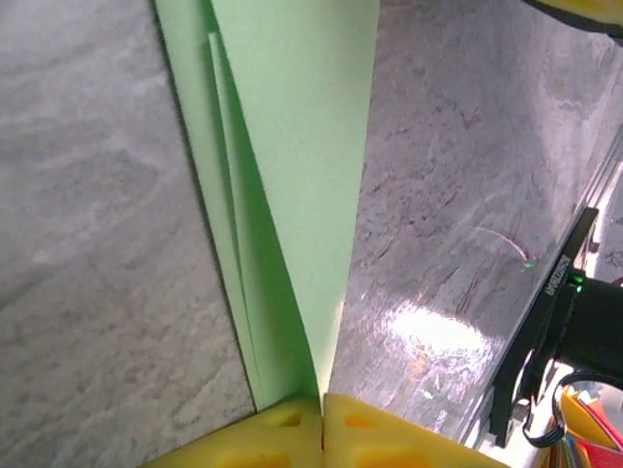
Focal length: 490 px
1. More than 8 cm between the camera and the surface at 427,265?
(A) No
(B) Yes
(B)
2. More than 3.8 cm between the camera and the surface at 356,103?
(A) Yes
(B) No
(A)
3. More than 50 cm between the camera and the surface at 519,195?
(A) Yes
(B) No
(B)
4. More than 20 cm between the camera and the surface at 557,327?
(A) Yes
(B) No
(A)
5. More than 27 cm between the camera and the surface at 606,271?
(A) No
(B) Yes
(B)
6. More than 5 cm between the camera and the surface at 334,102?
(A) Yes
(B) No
(A)
